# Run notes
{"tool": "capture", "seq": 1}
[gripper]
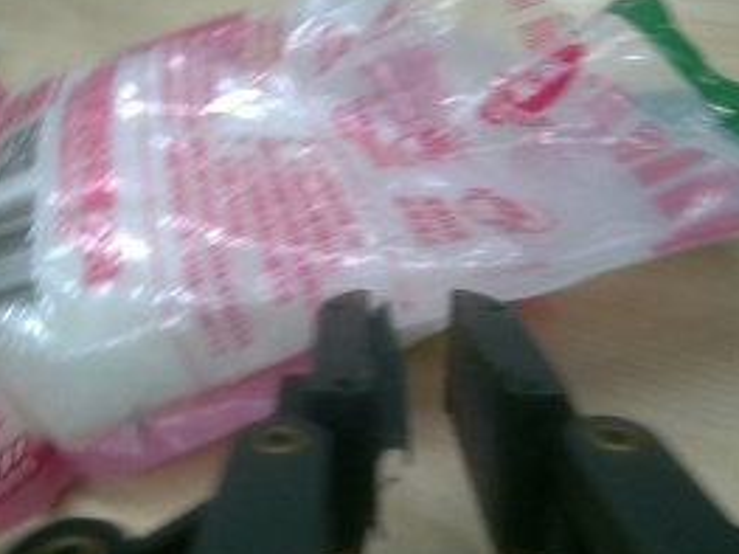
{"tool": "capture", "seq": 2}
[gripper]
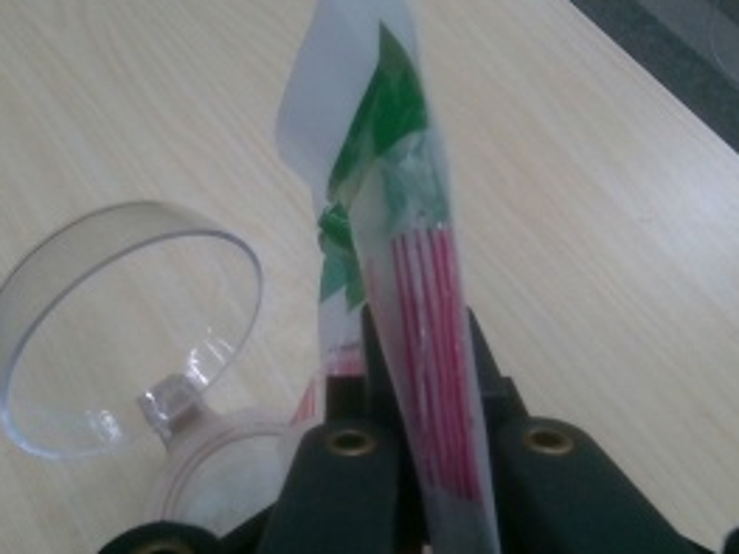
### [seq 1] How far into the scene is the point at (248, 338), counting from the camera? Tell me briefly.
It's about 9.9 cm away.

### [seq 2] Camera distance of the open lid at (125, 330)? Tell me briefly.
It's about 20.4 cm away.

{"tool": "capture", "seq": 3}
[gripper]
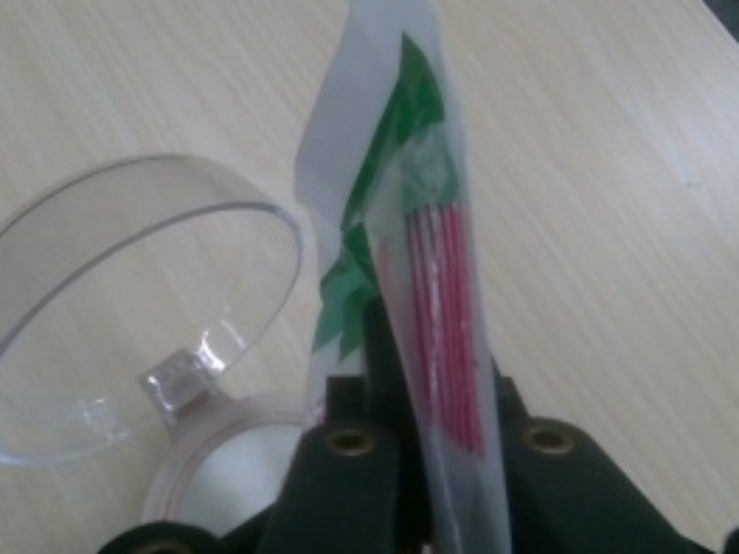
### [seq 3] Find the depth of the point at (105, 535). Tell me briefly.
Depth: 23.8 cm.

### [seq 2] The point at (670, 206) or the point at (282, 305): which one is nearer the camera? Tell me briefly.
The point at (282, 305) sits closer.

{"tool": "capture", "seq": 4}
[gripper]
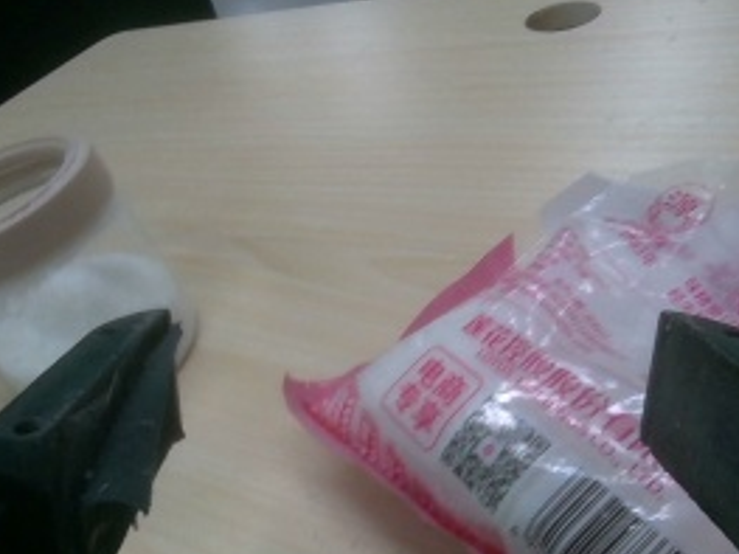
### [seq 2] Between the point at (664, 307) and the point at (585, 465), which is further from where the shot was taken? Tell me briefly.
The point at (664, 307) is the farther one.

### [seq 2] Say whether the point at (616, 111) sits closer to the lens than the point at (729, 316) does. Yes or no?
no

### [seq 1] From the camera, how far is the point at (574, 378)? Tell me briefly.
That's 14.1 cm.

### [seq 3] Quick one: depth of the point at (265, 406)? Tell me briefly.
About 18.1 cm from the camera.

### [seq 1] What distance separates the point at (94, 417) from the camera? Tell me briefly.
It's about 10.5 cm away.

